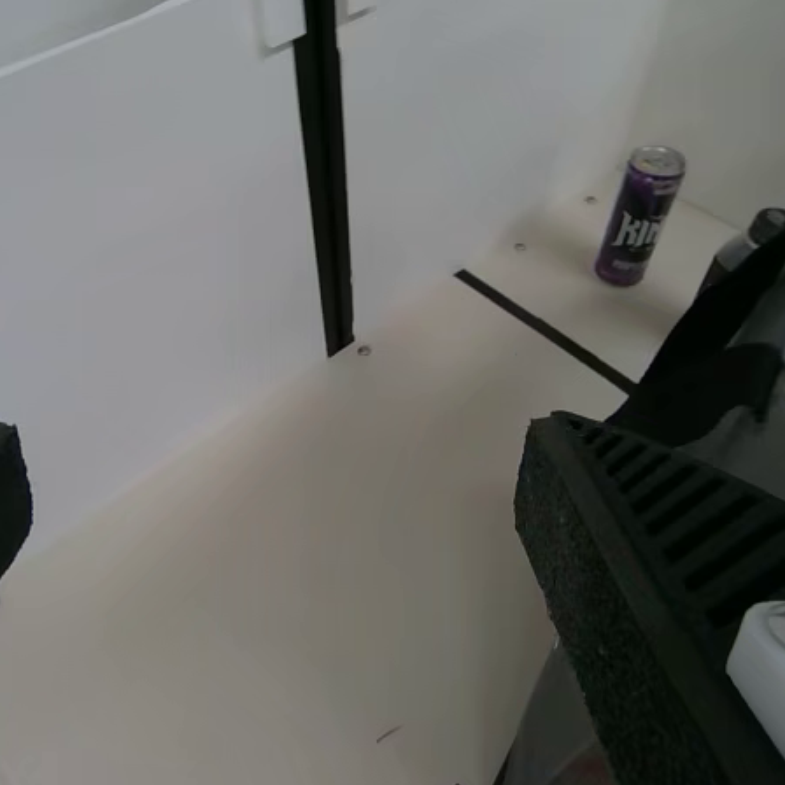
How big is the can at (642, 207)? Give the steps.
Physical size ≈ 15.5 cm
Edges: (617, 285), (663, 147)
Apparent size = √((663 − 617)² + (285 − 147)²) = 145 px
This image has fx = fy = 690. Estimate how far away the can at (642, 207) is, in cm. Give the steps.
Depth = focal length × physical size / apparent size = 690 × 15.5 / 145 = 73.8 cm
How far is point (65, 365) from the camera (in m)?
0.53
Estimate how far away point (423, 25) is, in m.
0.56
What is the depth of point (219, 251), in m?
0.56
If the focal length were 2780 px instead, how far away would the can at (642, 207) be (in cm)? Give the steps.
Depth = focal length × physical size / apparent size = 2780 × 15.5 / 145 = 297.2 cm
